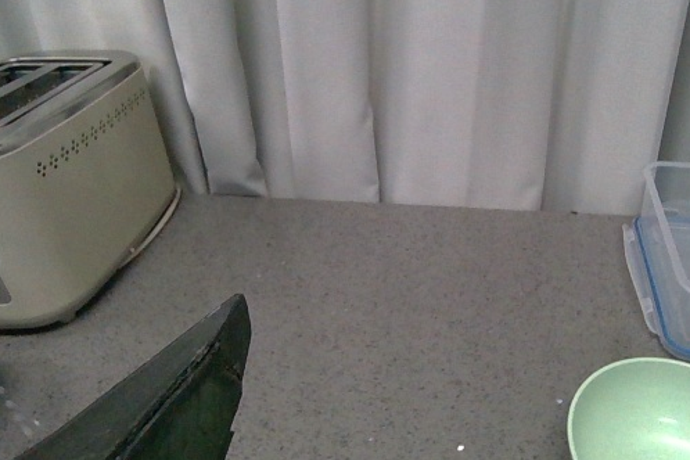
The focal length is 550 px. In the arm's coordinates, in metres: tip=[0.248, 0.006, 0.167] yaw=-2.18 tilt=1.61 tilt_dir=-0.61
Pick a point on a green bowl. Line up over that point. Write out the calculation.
Green bowl: at (661, 439)
Where the gripper would land: below the image
Offset right in the image ≈ 0.151 m
Offset up in the image ≈ 0.175 m
Image right, in the arm's axes = (cos(yaw), sin(yaw)) = (cos(-2.18), sin(-2.18)) = (-0.572, -0.820)
Image up, in the arm's axes = (-sin(yaw), cos(yaw)) = (0.820, -0.572)
Move = offset right · image right + offset up · image up = 0.151 · (-0.572, -0.820) + 0.175 · (0.820, -0.572) = (0.057, -0.224) m
New position = tip + move = (0.248, 0.006) + (0.057, -0.224) = (0.305, -0.218) m
Length of the move = √(0.057² + (-0.224)²) = 0.231 m
Already lined up (within 0.02 m)? 0.231 ≥ 0.02, so no
